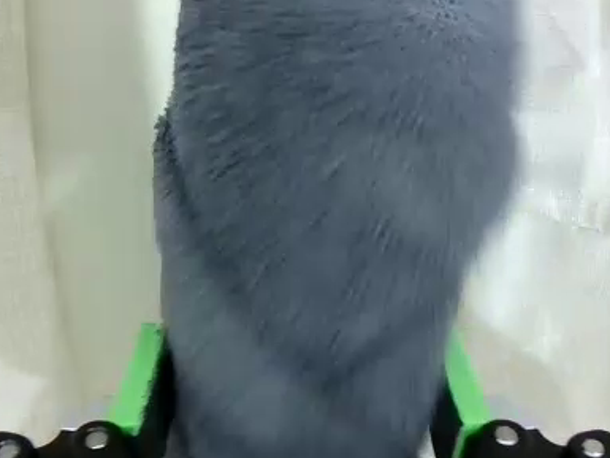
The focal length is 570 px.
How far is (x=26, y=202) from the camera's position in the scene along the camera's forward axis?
190 mm

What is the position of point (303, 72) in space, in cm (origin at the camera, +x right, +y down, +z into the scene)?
(0.0, -2.6, 9.2)

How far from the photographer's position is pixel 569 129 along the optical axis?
0.638ft

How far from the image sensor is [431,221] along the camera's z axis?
98 millimetres

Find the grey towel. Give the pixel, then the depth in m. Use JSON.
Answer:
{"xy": [338, 186], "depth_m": 0.096}

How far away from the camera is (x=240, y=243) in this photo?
0.101 m

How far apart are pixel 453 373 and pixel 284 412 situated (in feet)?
0.119

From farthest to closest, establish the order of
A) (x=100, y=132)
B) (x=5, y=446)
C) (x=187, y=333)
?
(x=100, y=132)
(x=187, y=333)
(x=5, y=446)

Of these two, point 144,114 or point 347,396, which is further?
point 144,114

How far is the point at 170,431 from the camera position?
119mm

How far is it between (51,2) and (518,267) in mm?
210

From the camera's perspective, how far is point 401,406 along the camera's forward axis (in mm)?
109

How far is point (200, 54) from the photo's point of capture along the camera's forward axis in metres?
0.095

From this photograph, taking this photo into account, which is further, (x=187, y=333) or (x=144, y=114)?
(x=144, y=114)

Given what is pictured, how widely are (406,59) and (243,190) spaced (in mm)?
36

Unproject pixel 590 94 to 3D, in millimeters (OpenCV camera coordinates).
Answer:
(101, -47, 183)

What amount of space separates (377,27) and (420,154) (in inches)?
0.88

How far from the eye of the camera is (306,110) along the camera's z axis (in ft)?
0.307
